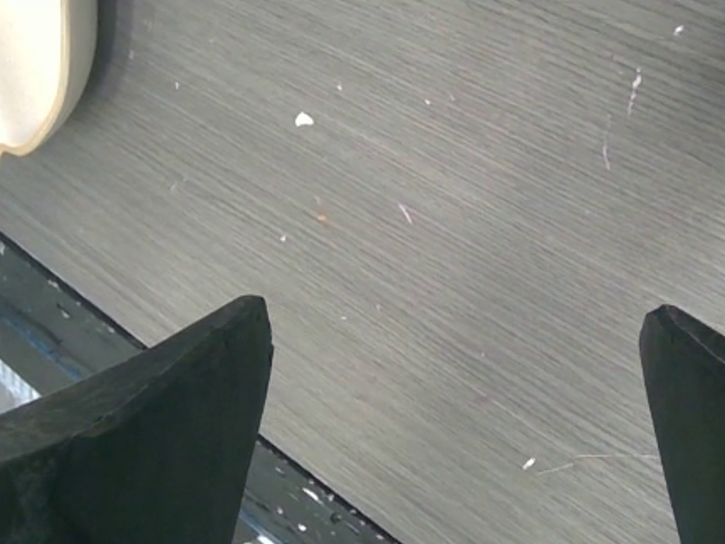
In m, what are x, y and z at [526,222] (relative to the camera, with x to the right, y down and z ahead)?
(0.066, -0.020, 0.284)

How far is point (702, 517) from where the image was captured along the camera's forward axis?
0.355 ft

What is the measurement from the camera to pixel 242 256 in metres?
0.393

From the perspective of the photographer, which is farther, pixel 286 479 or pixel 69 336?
pixel 69 336

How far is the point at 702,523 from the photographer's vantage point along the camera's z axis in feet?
0.355

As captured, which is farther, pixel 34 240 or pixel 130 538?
pixel 34 240

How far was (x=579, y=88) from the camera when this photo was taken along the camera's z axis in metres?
0.252

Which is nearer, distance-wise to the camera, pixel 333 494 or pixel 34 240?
pixel 333 494

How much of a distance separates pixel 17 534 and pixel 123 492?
2.1 centimetres

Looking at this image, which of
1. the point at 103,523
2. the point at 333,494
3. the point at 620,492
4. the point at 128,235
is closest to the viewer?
the point at 103,523

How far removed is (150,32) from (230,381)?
298mm

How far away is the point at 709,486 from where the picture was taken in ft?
0.342

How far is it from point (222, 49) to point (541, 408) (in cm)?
22.3

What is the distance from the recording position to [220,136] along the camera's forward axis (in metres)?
0.373

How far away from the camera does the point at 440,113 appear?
291 mm

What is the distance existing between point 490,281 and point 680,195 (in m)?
0.089

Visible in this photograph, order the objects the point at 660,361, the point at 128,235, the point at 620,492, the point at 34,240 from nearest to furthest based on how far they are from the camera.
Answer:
1. the point at 660,361
2. the point at 620,492
3. the point at 128,235
4. the point at 34,240

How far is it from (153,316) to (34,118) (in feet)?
0.425

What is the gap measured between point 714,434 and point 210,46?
31.3cm

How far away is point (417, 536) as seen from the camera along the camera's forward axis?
0.385 m

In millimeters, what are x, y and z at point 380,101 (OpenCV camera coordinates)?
(8, -72, 307)

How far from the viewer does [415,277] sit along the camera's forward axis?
328 millimetres

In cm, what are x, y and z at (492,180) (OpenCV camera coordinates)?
(5.3, -3.7, 28.7)
